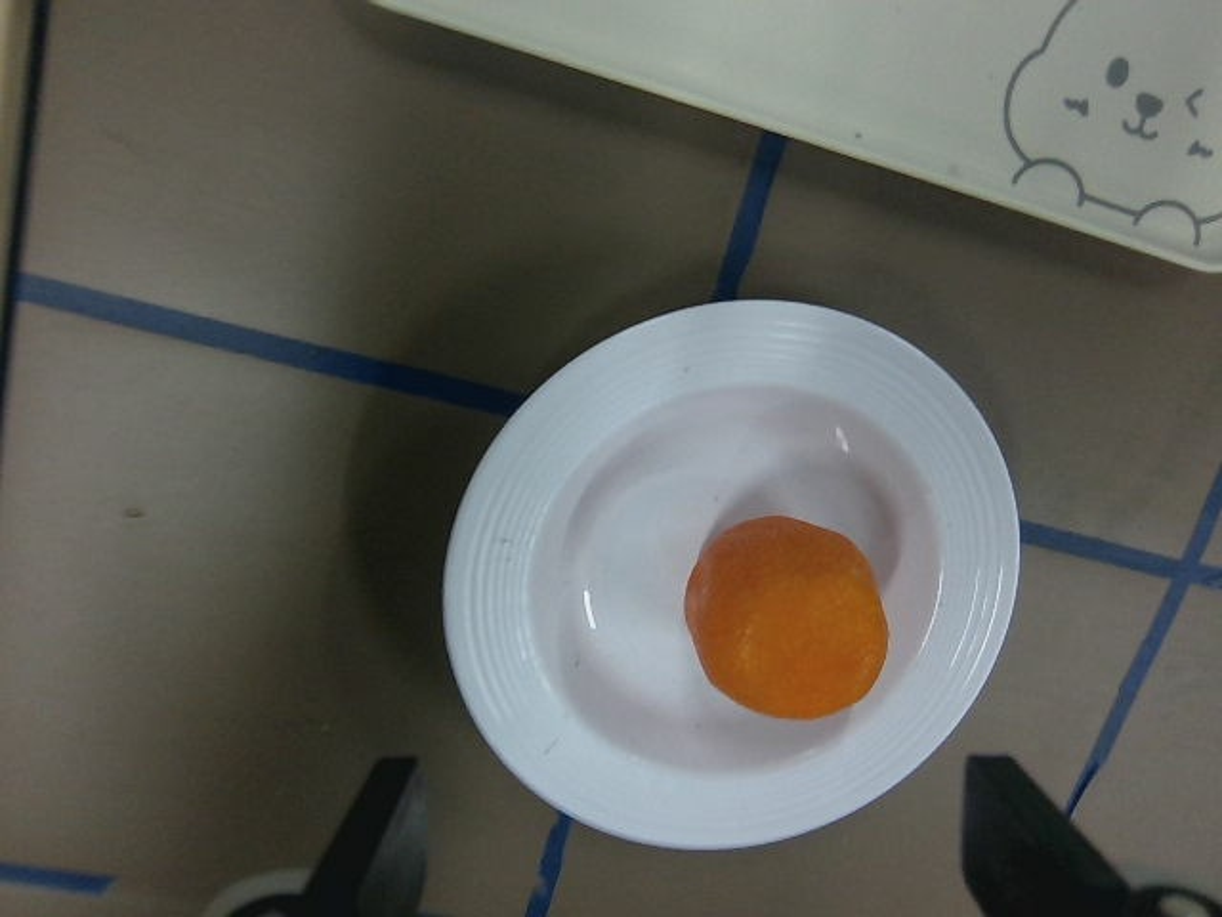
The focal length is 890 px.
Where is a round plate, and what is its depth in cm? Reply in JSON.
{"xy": [718, 415], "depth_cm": 32.4}
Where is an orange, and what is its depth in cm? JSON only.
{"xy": [783, 602], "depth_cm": 30.0}
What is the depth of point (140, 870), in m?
0.363
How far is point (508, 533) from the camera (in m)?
0.314
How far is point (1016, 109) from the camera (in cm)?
32.8
